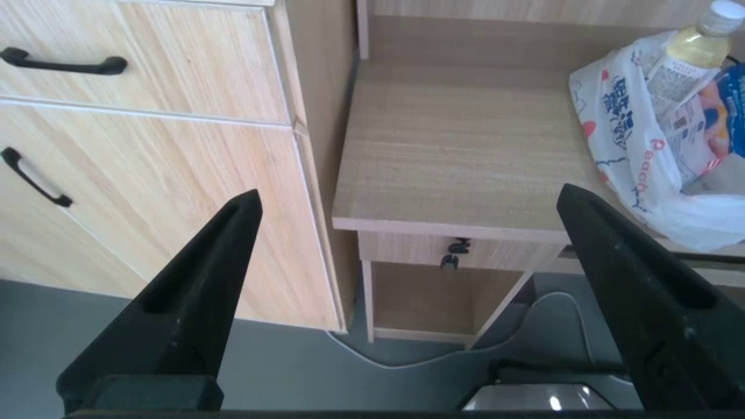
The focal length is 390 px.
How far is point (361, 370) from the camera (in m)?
1.070
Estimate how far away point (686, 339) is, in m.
0.075
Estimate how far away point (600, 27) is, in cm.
73.2
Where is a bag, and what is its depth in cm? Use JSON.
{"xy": [700, 220], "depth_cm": 42.1}
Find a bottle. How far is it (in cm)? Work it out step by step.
Location: (696, 50)
Edge pixels: (675, 35), (713, 76)
Span in the image = √((713 - 675)² + (76 - 35)²) = 56 px
Real span ≈ 6.8 cm
Depth = focal length · real span / span in the image = 390 · 6.8 / 56 = 47.4 cm
